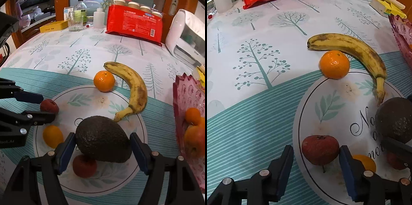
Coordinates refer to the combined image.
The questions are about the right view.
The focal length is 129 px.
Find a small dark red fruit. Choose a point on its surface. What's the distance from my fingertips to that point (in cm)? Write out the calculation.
Where the fingertips would meet: pixel (314, 149), depth ≈ 13.1 cm
Small dark red fruit: pixel (319, 152), depth ≈ 10.9 cm
Forward = object depth − fingertip depth = 10.9 − 13.1 = -2.2 cm
Right of the fingertips ≈ 0.5 cm
Down from the fingertips ≈ -0.3 cm
Straight-line distance = √(forward² + right² + down²) = √((-2.2)² + 0.5² + (-0.3)²) = 2.3 cm
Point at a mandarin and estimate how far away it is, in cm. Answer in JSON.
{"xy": [334, 64], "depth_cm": 15.0}
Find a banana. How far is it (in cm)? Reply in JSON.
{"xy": [355, 52], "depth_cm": 18.2}
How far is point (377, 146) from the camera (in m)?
0.151
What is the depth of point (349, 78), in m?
0.181
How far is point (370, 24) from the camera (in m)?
0.266
